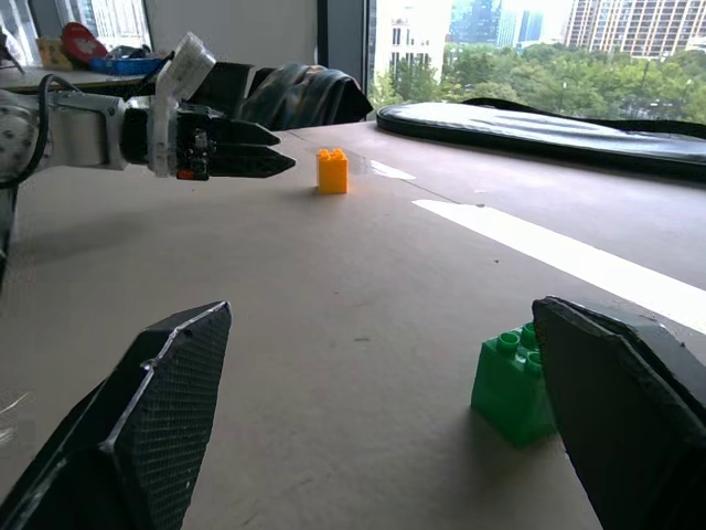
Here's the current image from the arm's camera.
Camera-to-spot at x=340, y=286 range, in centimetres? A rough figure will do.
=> It's 30 centimetres away.
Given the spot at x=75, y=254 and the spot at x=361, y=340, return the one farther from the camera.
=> The spot at x=75, y=254 is the more distant one.
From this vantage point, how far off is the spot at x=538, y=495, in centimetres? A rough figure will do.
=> The spot at x=538, y=495 sits about 16 centimetres away.
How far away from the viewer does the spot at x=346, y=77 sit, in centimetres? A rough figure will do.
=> It's about 106 centimetres away.
